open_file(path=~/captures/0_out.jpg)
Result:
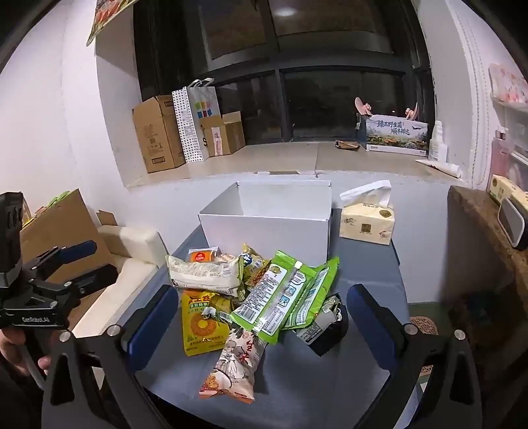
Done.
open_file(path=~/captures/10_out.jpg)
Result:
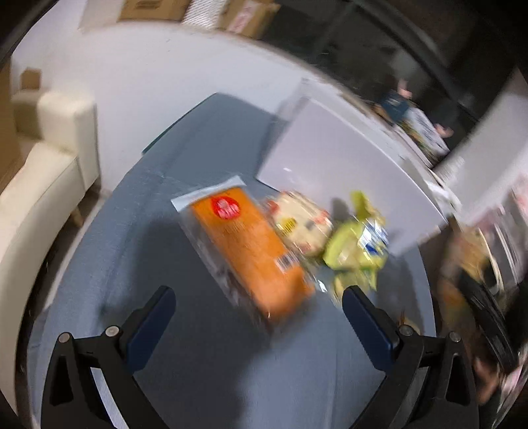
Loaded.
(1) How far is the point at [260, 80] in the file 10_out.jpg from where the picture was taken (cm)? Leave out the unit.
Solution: 33.7
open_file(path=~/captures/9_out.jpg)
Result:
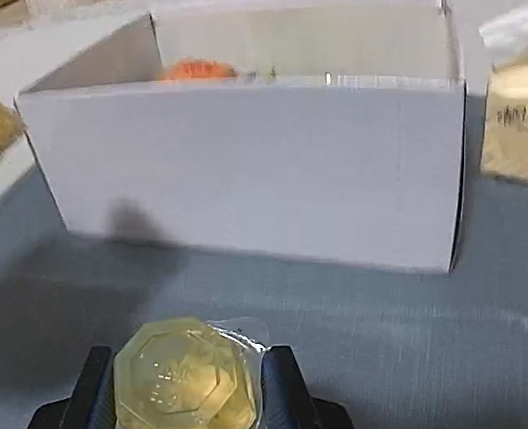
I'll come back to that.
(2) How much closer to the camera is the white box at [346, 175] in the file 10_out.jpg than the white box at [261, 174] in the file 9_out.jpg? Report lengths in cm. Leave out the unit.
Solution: 7.5
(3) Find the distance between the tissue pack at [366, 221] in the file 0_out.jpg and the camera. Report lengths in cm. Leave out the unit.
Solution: 42.0
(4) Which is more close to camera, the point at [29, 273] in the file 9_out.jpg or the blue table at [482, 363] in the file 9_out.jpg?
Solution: blue table at [482, 363] in the file 9_out.jpg
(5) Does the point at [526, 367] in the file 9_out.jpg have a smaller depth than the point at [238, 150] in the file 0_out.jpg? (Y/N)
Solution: Y.
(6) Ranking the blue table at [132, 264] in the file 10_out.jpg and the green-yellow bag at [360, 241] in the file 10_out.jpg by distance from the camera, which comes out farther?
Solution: green-yellow bag
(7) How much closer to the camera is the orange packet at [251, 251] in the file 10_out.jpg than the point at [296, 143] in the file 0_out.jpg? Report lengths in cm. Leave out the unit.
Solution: 80.3
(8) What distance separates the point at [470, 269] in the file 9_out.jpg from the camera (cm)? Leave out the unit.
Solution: 28.8
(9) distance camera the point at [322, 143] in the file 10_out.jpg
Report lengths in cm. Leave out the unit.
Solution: 18.7
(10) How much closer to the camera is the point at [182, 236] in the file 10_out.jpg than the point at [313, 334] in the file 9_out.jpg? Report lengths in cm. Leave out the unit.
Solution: 10.6
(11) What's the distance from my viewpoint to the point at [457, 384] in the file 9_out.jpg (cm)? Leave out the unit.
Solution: 22.7
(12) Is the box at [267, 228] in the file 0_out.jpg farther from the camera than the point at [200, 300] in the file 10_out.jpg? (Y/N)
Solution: Y.
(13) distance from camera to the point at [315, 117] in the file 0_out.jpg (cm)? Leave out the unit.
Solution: 93.7
